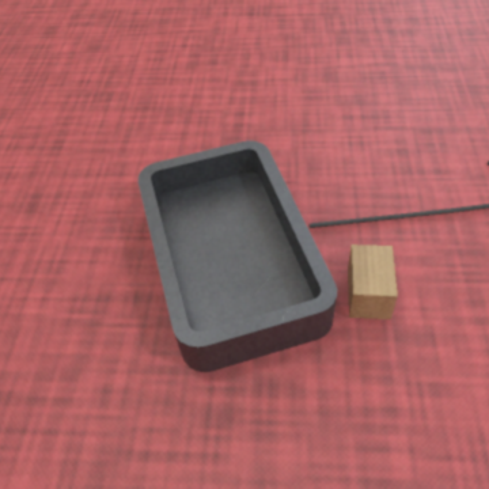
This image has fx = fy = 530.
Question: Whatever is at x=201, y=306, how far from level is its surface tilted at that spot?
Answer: 0 degrees.

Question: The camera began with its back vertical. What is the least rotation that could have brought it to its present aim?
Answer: 51 degrees.

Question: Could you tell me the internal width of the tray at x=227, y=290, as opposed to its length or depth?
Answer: 6.8 centimetres.

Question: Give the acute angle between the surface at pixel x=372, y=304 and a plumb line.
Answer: 0 degrees.

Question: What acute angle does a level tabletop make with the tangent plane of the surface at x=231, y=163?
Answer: 90 degrees.

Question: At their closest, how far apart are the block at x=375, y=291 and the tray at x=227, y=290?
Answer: 0.8 centimetres.

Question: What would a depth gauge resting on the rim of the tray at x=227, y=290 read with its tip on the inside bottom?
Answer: 2.0 centimetres.

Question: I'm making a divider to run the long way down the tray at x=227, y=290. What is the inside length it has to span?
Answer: 11.8 centimetres.

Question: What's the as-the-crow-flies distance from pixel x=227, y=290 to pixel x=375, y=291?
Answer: 7.9 centimetres.

